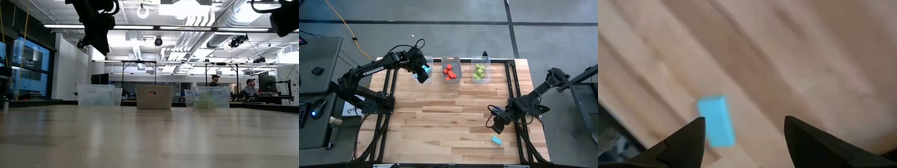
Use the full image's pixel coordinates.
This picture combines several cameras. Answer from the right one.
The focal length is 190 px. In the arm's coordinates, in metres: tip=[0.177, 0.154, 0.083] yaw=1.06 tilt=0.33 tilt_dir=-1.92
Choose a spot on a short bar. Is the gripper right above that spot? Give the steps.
Short bar: at (716, 121)
Where the gripper would land: (768, 76)
Offset right in the picture ≈ -0.055 m
Offset up in the picture ≈ -0.059 m
Picture right, in the arm's axes = (cos(yaw), sin(yaw)) = (cos(1.06), sin(1.06)) = (0.489, 0.872)
Picture up, in the arm's axes = (-sin(yaw), cos(yaw)) = (-0.872, 0.489)
Move = offset right × picture right + offset up × picture up = -0.055 × (0.489, 0.872) + (-0.059) × (-0.872, 0.489) = (0.025, -0.077) m
Target = tip + move = (0.177, 0.154) + (0.025, -0.077) = (0.202, 0.077) m
Length of the move = √(0.025² + (-0.077)²) = 0.081 m
Lined up (within 0.02 m)? 0.081 ≥ 0.02, so no
